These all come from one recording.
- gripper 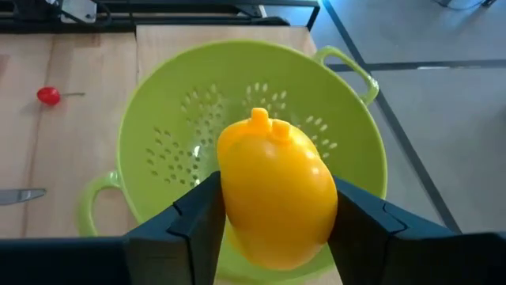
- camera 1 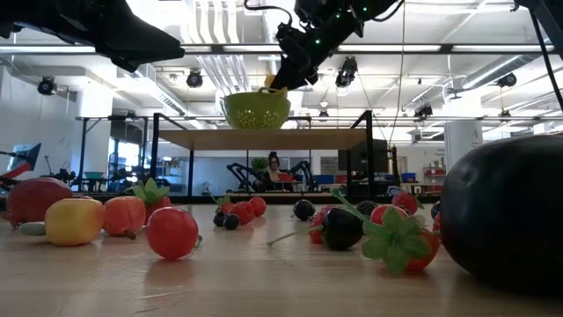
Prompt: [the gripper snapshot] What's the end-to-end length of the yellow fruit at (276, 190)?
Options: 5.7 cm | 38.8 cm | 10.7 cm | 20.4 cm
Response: 5.7 cm

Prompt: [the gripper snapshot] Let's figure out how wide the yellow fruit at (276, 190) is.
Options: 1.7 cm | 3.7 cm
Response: 3.7 cm

